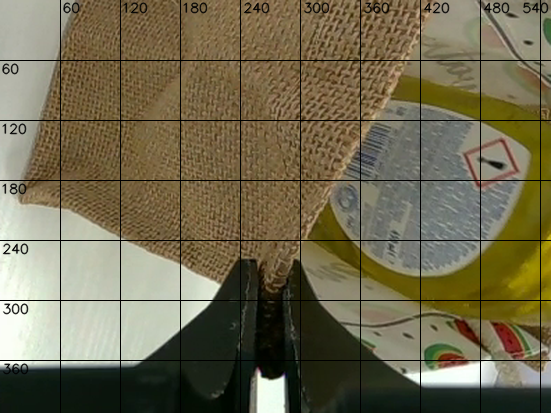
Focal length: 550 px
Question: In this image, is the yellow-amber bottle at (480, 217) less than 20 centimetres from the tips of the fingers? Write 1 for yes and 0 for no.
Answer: 1

